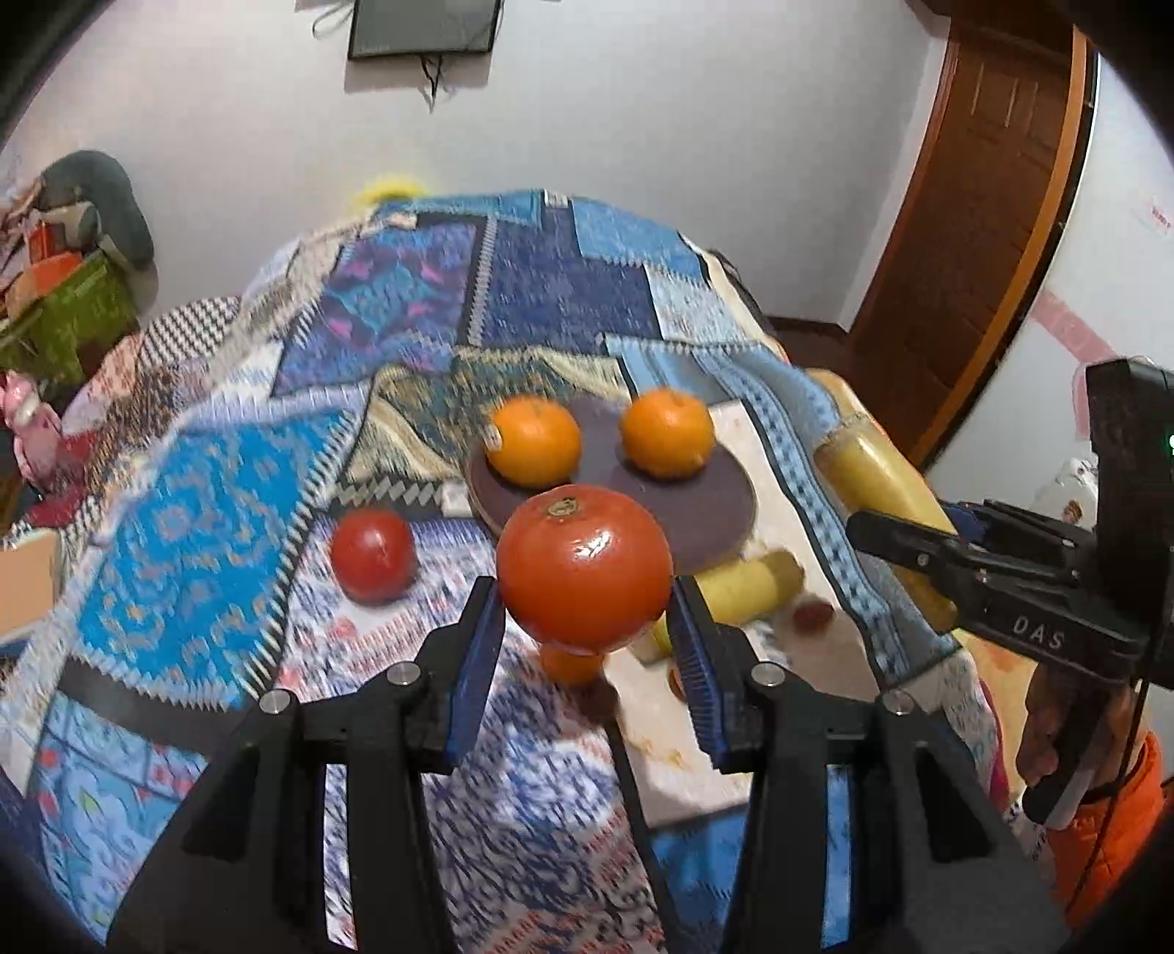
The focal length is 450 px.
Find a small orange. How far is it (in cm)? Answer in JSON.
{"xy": [666, 428], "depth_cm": 30.0}
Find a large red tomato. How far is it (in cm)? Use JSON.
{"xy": [585, 561], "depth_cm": 10.1}
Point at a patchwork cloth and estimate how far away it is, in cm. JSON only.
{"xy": [328, 392], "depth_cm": 35.4}
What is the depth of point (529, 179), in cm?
118.2
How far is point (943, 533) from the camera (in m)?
0.13
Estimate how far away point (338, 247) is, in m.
0.48
